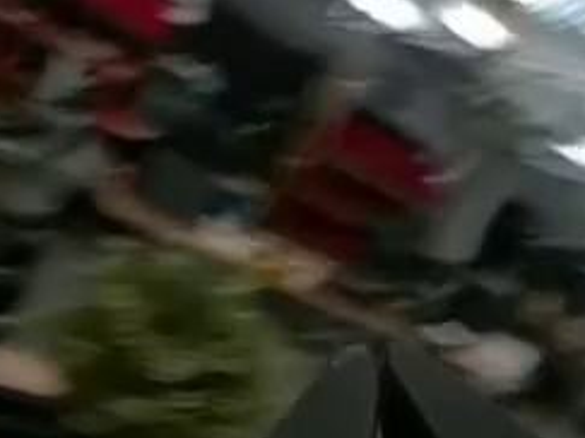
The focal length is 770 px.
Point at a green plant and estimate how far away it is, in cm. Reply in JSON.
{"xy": [169, 347], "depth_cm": 49.7}
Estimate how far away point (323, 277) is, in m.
2.689
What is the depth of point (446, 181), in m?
4.365
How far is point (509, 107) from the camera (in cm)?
431.5
